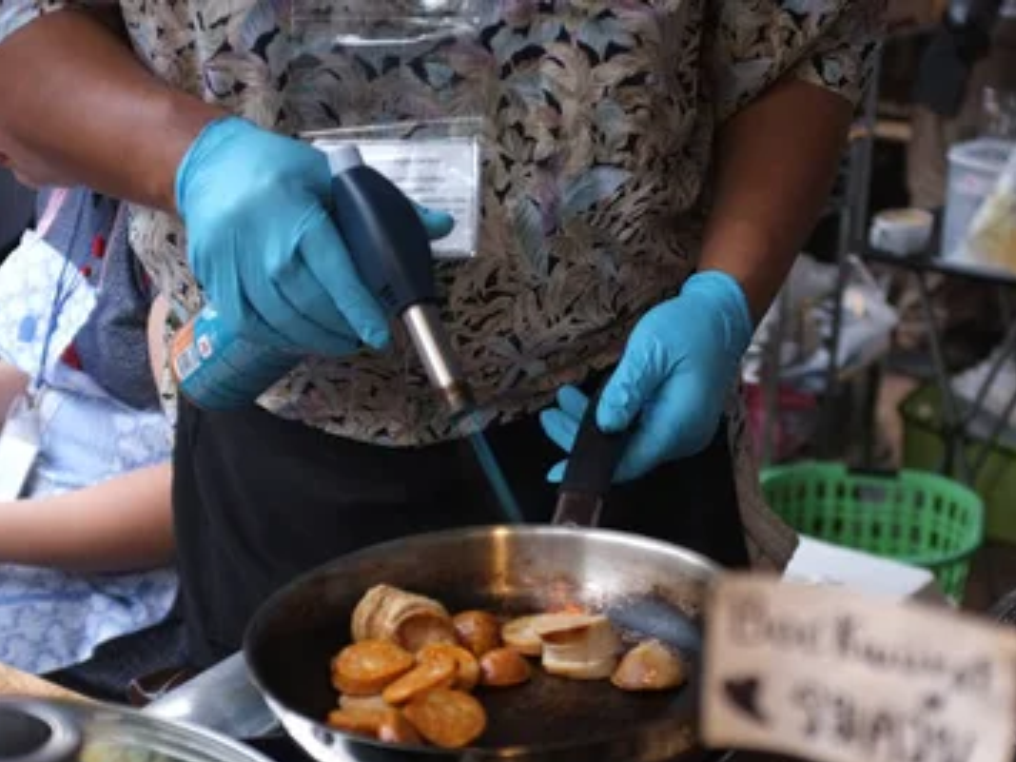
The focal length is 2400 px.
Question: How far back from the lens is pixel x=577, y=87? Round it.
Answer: approximately 175 centimeters

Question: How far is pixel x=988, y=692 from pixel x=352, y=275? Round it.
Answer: approximately 85 centimeters

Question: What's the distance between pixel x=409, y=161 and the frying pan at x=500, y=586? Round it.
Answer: approximately 38 centimeters

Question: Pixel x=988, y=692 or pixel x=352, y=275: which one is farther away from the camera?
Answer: pixel x=352, y=275

